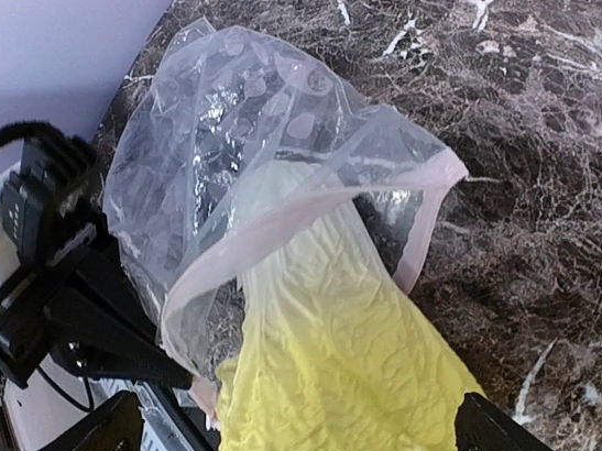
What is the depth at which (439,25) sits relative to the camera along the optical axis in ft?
0.79

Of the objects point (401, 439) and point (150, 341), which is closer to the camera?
point (401, 439)

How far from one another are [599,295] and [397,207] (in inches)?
5.26

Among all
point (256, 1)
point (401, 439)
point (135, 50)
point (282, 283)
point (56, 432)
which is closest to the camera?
point (401, 439)

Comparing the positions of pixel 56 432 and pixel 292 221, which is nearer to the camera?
pixel 292 221

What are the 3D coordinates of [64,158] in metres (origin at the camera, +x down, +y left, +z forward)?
(-0.023, 0.080, 0.109)

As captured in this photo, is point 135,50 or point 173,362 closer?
point 173,362

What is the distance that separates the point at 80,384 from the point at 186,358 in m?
0.34

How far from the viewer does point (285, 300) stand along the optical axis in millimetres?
182

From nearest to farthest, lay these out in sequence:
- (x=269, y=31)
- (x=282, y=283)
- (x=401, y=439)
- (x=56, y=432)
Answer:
(x=401, y=439) < (x=282, y=283) < (x=269, y=31) < (x=56, y=432)

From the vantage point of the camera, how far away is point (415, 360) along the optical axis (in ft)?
0.53

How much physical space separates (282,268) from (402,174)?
79 mm

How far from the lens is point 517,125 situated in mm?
198

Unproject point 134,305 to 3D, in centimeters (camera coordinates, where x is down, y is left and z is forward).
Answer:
(3.9, 8.2, 17.0)

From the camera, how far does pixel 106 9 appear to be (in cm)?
47.0

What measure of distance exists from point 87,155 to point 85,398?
0.41 m

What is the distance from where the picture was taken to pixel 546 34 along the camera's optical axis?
0.639 feet

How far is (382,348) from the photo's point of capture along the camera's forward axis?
165mm

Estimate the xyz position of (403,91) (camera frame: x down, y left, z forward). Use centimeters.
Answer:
(-9.4, -7.2, 24.7)

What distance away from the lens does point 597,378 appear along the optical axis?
145mm

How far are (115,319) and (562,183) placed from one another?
0.812 ft

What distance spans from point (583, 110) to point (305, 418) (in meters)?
0.23

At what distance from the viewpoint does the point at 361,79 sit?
268 mm
